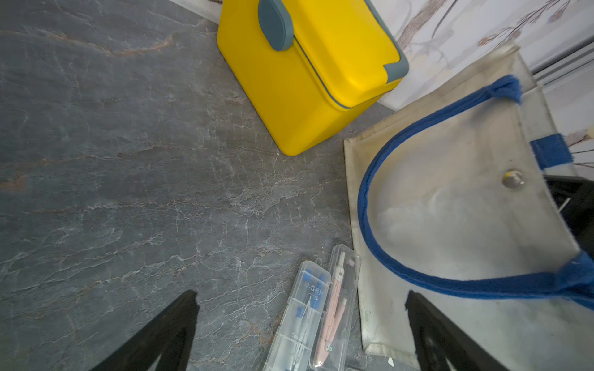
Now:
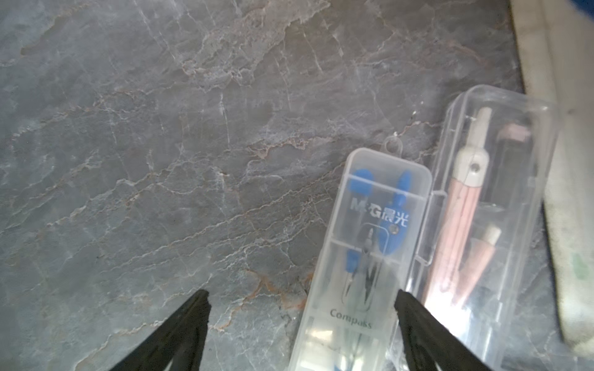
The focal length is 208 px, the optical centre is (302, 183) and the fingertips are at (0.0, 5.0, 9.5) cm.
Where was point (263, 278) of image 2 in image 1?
[252, 325]
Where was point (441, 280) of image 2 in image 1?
[330, 320]
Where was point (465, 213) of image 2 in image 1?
[337, 292]
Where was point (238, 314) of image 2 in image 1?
[235, 349]
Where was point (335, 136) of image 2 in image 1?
[294, 251]
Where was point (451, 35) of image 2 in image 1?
[334, 221]
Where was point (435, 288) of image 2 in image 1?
[326, 325]
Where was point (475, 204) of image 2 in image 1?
[340, 289]
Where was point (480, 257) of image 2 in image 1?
[341, 311]
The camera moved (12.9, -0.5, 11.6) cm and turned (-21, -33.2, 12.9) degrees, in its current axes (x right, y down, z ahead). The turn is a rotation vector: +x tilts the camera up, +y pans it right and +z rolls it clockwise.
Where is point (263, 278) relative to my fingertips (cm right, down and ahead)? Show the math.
Same point in image 1: (252, 325)
Lens distortion: small
Without the rotation = (252, 325) rotated by (21, 33.2, -12.9) degrees = (398, 230)
Disparity in x = 398 − 263 = 135 px
Pixels from centre = 398 − 302 = 96 px
Depth = (focal length × move right − pixels from centre × move ahead) / disparity = (208 × 12.9 − 96 × 11.6) / 135 = (2683.2 − 1113.6) / 135 = 1569.6 / 135 = 11.6 cm
Right of the camera ≈ -2.2 cm
Down from the camera ≈ 5.0 cm
From the fingertips = (right, down, depth) − fingertips = (-2.2, 5.0, 11.6) − (0.0, 5.0, 9.5) = (-2.2, 0.0, 2.1) cm
Would closing now pinch that exact spot? no
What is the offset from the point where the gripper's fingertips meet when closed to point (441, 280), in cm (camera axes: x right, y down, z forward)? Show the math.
Same point in image 1: (330, 320)
Lens distortion: small, but non-square pixels can throw off triangulation
Depth by eye ≈ 10.5 cm
Right of the camera ≈ 7.0 cm
Down from the camera ≈ 4.6 cm
From the fingertips = (right, down, depth) − fingertips = (7.0, 4.6, 10.5) − (0.0, 5.0, 9.5) = (7.0, -0.4, 1.0) cm
Would closing now pinch that exact spot? no
